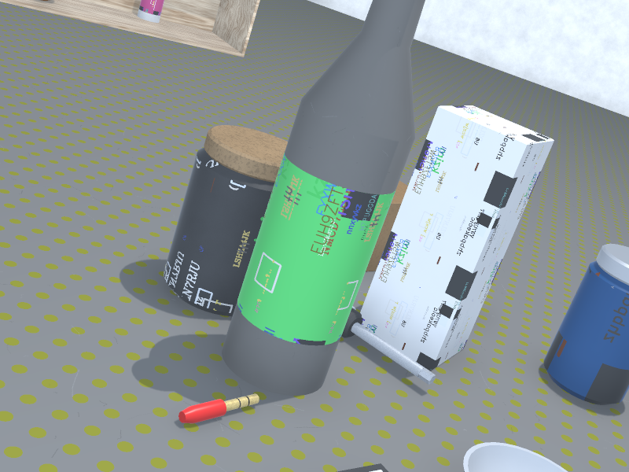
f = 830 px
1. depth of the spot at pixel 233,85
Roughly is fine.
1.40 metres
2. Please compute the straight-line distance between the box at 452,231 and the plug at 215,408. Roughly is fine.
0.24 metres
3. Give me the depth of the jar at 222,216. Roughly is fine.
0.59 metres
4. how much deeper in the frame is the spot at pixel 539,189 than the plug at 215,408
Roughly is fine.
0.91 metres
